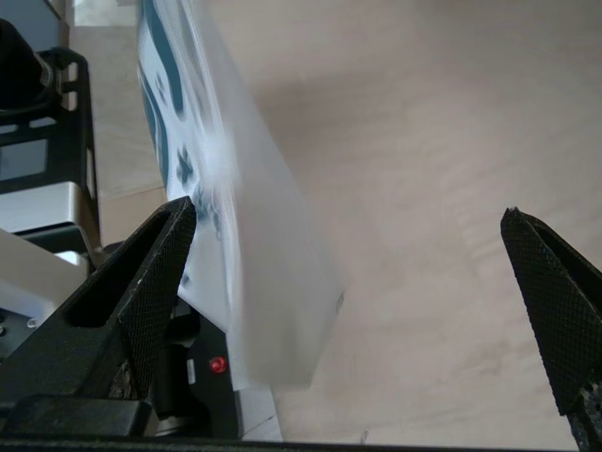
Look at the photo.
<question>Estimate depth: the spot at pixel (58,71). Round it. Tell me briefly.</question>
<answer>54 cm, roughly.</answer>
<question>How far off is the spot at pixel (538,373) from the spot at pixel (435,90)? Round it. Answer in a sentence.</question>
<answer>They're about 19 cm apart.</answer>
<question>For this photo, is the spot at pixel (67,251) or the spot at pixel (435,90) closer to the camera? Answer in a sentence.</question>
<answer>Pretty sure it's the spot at pixel (435,90).</answer>
<question>Order the spot at pixel (295,129) and the spot at pixel (538,373) by distance to the camera: which is closest? Answer in a sentence.</question>
<answer>The spot at pixel (538,373) is nearer.</answer>
<question>Estimate depth: the spot at pixel (548,96). Round it. Tell me briefly.</question>
<answer>Close to 27 cm.</answer>
<question>Quick one: depth of the spot at pixel (511,134)? Round it. Tell me briefly.</question>
<answer>Somewhere near 26 cm.</answer>
<question>Length of the straight line joining the spot at pixel (511,134) and the spot at pixel (67,251)? Round it. Tell me briefly.</question>
<answer>approx 46 cm</answer>
